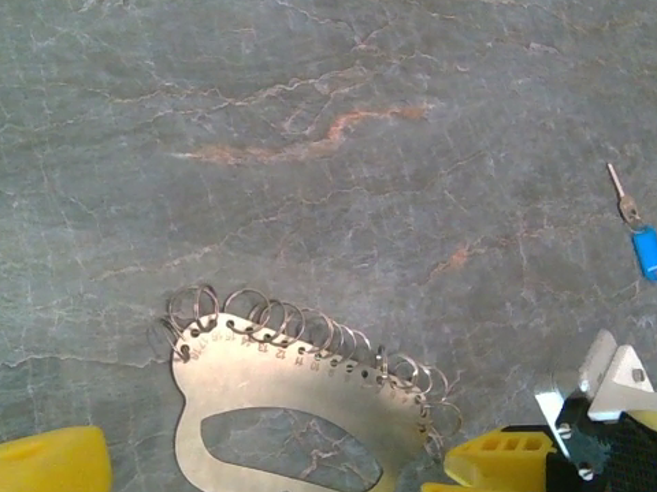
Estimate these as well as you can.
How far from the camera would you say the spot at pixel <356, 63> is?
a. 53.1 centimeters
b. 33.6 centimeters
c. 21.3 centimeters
b
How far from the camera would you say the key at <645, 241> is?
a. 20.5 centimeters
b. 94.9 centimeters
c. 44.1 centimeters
c
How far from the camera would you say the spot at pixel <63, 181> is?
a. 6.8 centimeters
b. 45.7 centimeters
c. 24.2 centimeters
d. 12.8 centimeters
c
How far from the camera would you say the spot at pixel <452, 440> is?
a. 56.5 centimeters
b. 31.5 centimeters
b
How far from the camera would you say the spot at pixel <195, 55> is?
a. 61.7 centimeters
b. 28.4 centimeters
b
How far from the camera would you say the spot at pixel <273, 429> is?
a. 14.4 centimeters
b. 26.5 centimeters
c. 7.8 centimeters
b
